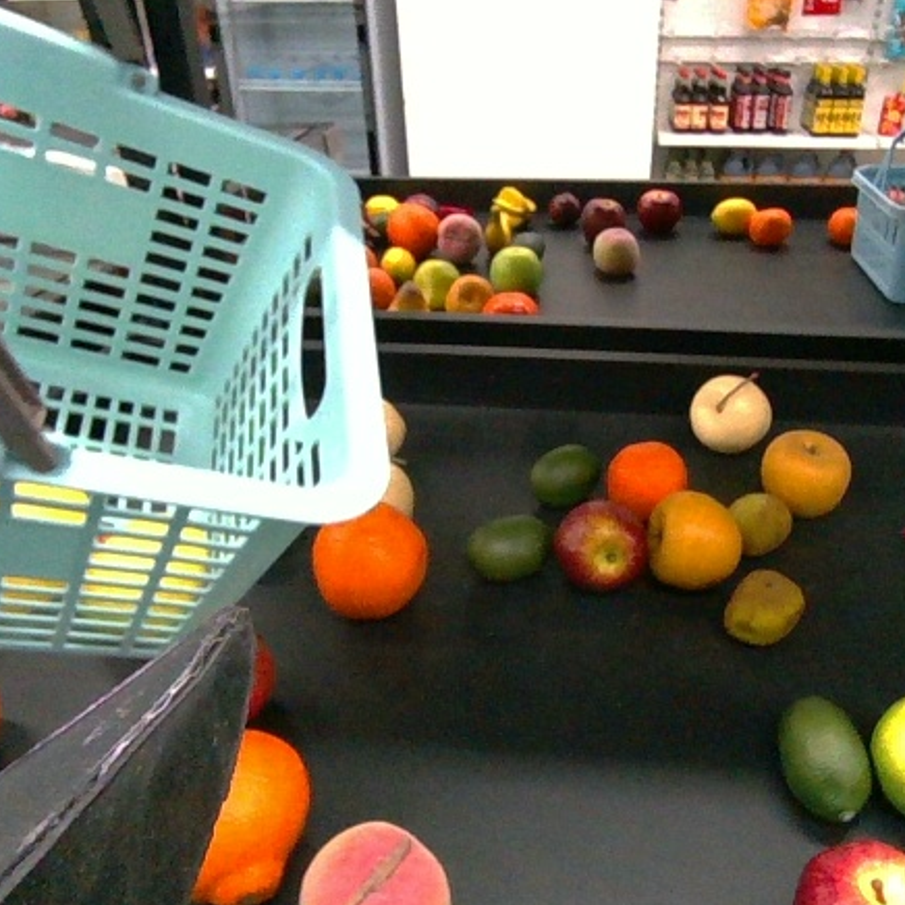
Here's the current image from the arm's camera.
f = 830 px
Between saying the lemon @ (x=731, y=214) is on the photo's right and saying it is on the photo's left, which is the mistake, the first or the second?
The second.
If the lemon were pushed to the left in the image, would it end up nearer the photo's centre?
Yes.
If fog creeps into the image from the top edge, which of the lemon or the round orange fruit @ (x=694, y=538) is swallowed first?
The lemon.
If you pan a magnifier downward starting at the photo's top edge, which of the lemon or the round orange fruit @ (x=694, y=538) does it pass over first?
The lemon.
